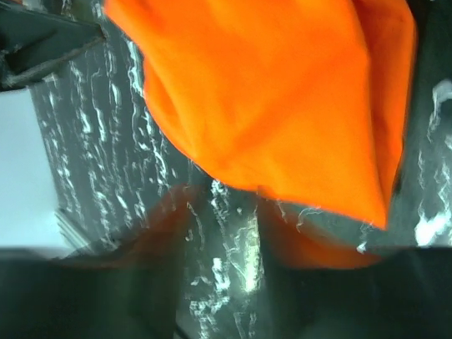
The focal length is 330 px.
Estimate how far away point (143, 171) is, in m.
0.444
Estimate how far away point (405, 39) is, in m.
0.167
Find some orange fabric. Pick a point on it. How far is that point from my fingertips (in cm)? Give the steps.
Where the fingertips would meet: at (220, 190), depth ≈ 14.9 cm
Orange fabric: at (277, 46), depth ≈ 18.4 cm
Forward = object depth - fingertip depth = 18.4 - 14.9 = 3.5 cm
Right of the fingertips ≈ 3.2 cm
Down from the fingertips ≈ -7.7 cm
Distance = sqrt(forward^2 + right^2 + down^2) = sqrt(3.5^2 + 3.2^2 + (-7.7)^2) = 9.0 cm
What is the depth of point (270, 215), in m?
0.105
